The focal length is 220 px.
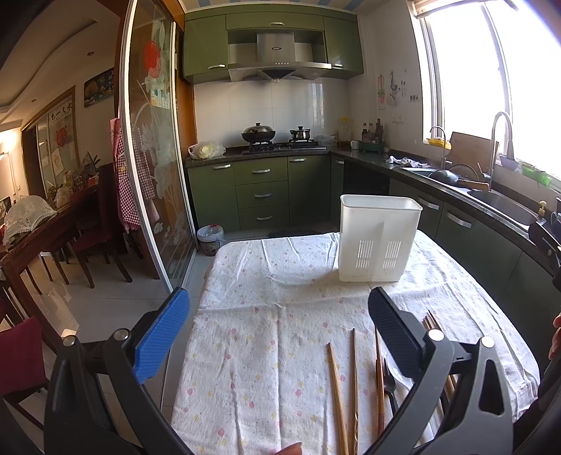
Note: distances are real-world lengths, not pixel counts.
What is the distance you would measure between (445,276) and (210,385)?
1.612ft

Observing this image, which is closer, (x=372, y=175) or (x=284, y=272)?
(x=284, y=272)

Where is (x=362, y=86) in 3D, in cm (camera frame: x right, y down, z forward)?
(88.5, -152.2, 178.7)

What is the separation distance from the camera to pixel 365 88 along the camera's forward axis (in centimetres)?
174.8

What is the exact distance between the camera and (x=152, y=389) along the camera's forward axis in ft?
2.305

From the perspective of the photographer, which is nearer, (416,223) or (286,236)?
(416,223)

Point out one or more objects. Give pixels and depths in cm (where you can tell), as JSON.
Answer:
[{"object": "dark fork", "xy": [389, 382], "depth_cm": 20.1}, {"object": "wok", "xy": [259, 135], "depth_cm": 182.0}, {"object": "glass sliding door", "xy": [154, 158]}, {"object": "white plastic utensil holder", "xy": [379, 242], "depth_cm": 34.6}, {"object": "flowered cloth", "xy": [267, 315], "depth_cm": 33.9}]

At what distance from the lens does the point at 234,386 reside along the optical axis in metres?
0.222

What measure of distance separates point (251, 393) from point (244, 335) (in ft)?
0.336

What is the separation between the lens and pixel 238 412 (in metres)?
0.186

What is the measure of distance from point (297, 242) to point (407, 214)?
298 mm

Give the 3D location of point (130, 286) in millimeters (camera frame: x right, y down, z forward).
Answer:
(-1240, 474, 1447)

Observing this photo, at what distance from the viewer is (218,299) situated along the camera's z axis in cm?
37.5

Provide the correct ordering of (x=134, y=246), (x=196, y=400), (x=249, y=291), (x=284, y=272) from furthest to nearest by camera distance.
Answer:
(x=134, y=246), (x=284, y=272), (x=249, y=291), (x=196, y=400)

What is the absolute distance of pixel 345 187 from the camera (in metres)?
1.634

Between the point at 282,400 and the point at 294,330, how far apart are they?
120 mm

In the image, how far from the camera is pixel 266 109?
2.066 meters

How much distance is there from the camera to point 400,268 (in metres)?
0.365
